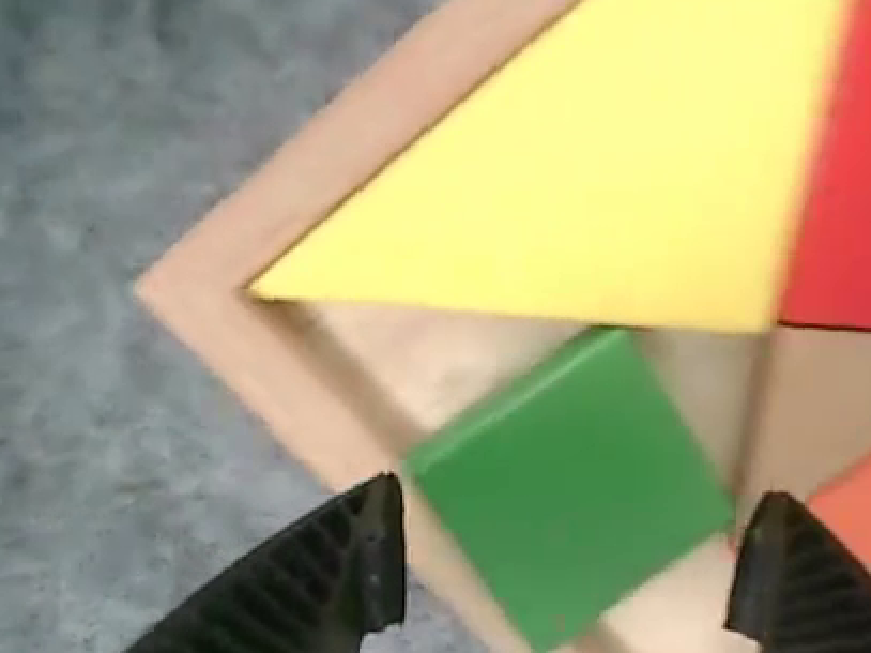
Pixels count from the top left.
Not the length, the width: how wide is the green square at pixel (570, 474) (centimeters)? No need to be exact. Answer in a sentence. Width-wise, the green square at pixel (570, 474) comes in at 4 centimeters.
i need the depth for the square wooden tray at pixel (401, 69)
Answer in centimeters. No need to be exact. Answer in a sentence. In this image, the depth of the square wooden tray at pixel (401, 69) is roughly 12 centimeters.
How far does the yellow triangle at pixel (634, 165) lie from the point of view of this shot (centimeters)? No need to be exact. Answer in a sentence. Relative to the camera, the yellow triangle at pixel (634, 165) sits at a depth of 12 centimeters.
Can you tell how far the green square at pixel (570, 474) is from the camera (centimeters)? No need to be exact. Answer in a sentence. The green square at pixel (570, 474) has a depth from the camera of 14 centimeters.
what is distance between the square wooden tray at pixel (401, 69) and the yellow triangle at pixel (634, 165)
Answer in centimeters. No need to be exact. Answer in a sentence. The vector from the square wooden tray at pixel (401, 69) to the yellow triangle at pixel (634, 165) has a length of 3 centimeters.
